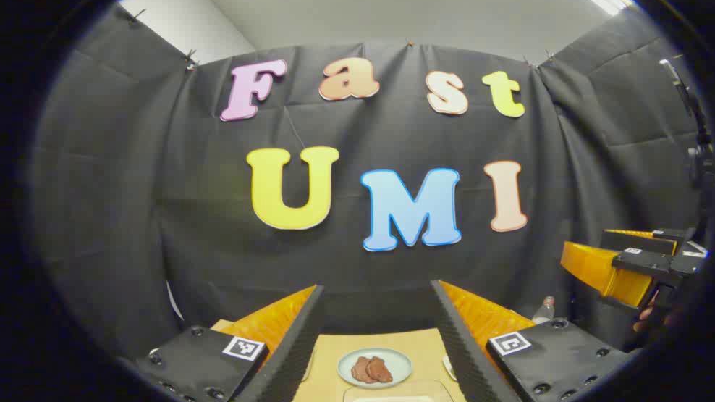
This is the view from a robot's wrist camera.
### Which is at less depth: pixel (378, 27) or pixel (470, 209)?
A: pixel (378, 27)
B: pixel (470, 209)
B

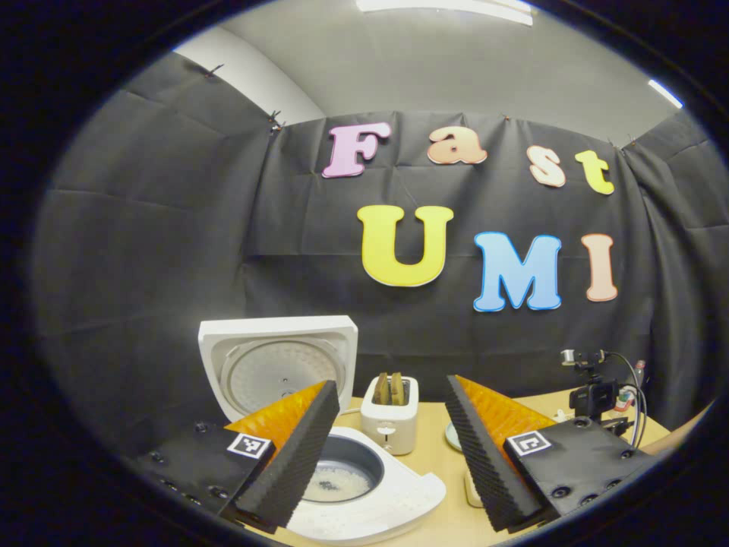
### Which is at less depth: pixel (466, 201) or pixel (271, 159)?
A: pixel (466, 201)
B: pixel (271, 159)
A

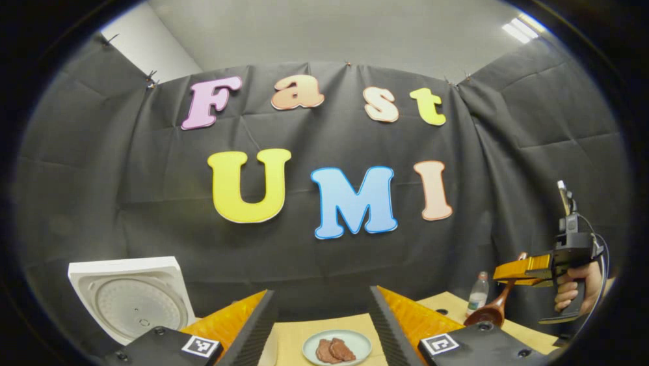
### Which is at less depth: pixel (415, 195) or pixel (194, 200)?
A: pixel (415, 195)
B: pixel (194, 200)
B

